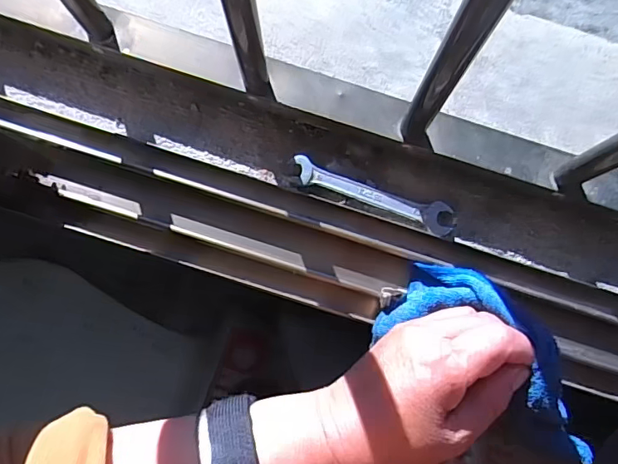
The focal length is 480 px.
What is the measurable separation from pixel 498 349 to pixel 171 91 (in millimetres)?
306

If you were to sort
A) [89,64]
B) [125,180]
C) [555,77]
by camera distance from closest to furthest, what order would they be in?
[125,180] < [89,64] < [555,77]

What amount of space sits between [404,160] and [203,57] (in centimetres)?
16.9

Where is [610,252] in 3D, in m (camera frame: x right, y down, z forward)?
(0.238, 0.016, 0.365)

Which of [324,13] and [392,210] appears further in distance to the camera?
[324,13]

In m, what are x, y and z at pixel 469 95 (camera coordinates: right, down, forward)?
(0.525, -0.447, 1.544)

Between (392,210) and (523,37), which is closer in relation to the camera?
(392,210)

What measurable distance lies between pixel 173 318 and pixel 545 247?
1.095m

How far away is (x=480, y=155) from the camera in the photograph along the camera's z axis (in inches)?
13.75

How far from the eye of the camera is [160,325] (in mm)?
1305

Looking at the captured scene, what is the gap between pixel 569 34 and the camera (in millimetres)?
1551

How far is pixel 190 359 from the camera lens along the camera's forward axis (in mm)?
1269

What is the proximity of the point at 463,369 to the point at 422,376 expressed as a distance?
0.020 meters

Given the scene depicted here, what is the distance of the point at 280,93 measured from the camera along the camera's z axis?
0.360m

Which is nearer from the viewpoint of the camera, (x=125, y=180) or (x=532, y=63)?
(x=125, y=180)

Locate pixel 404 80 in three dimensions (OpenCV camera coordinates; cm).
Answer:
(29.6, -47.2, 148.4)

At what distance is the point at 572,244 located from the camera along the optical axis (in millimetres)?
369

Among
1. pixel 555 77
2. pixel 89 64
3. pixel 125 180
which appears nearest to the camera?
pixel 125 180

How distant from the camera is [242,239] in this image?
14.13 inches

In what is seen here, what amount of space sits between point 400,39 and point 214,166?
1298 mm

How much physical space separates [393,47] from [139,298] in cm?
104.6

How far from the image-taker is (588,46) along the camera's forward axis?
1.519 meters

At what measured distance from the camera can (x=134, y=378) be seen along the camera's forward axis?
127.5 centimetres
